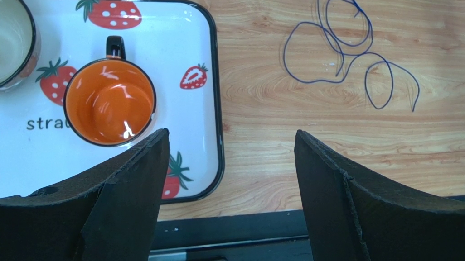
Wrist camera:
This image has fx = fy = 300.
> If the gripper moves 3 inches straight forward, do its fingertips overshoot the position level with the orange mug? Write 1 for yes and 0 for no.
0
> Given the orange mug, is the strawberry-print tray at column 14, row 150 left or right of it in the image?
left
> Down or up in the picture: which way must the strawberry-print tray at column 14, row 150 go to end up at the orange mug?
up
